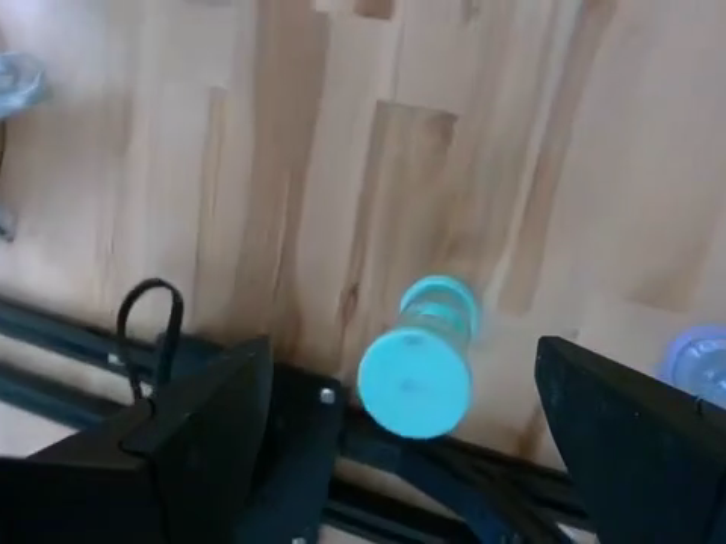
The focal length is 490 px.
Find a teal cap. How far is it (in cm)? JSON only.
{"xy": [416, 370], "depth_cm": 18.4}
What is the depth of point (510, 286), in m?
0.26
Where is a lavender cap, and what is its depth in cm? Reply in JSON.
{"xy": [716, 363], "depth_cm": 22.7}
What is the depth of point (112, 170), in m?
0.32
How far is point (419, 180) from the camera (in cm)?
26.5
